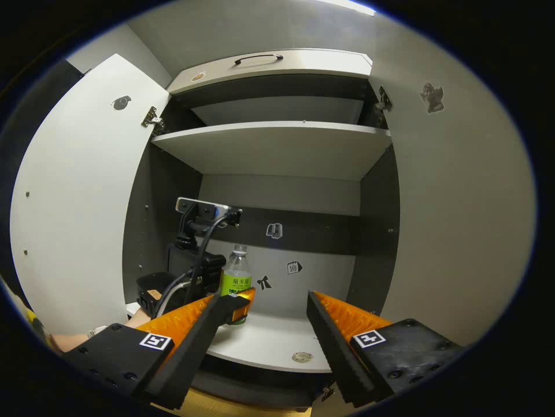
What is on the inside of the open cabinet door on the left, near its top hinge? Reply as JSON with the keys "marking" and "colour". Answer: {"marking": "sticker", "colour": "grey"}
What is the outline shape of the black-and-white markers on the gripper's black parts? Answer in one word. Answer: Square
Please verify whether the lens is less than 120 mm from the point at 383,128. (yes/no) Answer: no
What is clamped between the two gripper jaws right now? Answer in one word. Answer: Nothing
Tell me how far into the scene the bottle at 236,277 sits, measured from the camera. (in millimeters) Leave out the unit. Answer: 334
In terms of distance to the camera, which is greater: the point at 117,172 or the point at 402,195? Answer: point at 117,172
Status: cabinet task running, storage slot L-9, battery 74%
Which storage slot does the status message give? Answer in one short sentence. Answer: The storage slot is L-9.
